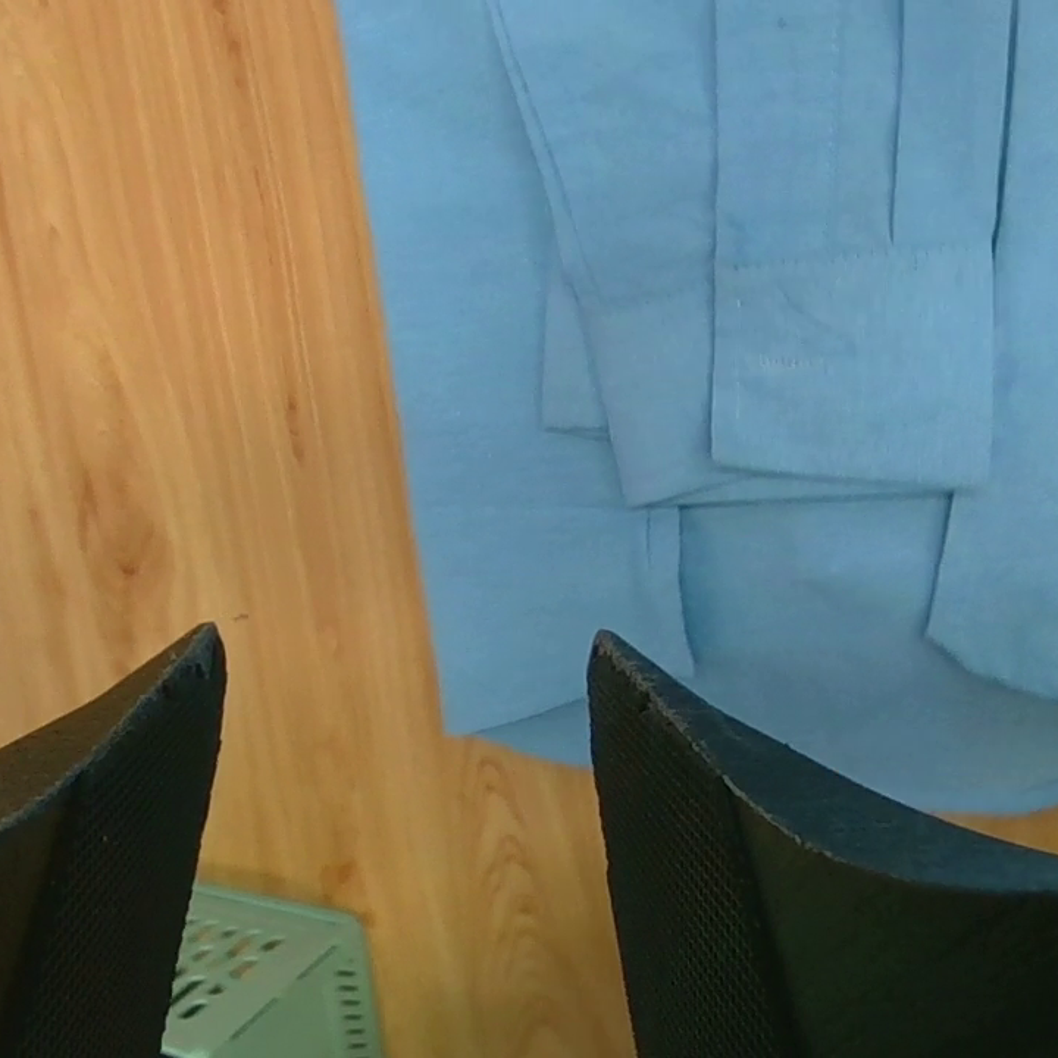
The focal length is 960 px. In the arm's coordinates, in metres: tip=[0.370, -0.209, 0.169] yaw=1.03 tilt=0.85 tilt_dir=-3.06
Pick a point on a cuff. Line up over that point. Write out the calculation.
Cuff: at (851, 365)
Spot straight below the gripper: (711, 506)
Error right in the image ≈ 0.034 m
Error up in the image ≈ 0.041 m
Image right, in the arm's axes = (cos(yaw), sin(yaw)) = (cos(1.03), sin(1.03)) = (0.515, 0.857)
Image up, in the arm's axes = (-sin(yaw), cos(yaw)) = (-0.857, 0.515)
Move = error right × image right + error up × image up = 0.034 × (0.515, 0.857) + 0.041 × (-0.857, 0.515) = (-0.018, 0.050) m
Goal = tip + move = (0.370, -0.209) + (-0.018, 0.050) = (0.352, -0.159) m
Distance to move = √((-0.018)² + 0.050²) = 0.053 m
Lined up to begin with (within 0.02 m)? 0.053 ≥ 0.02, so no
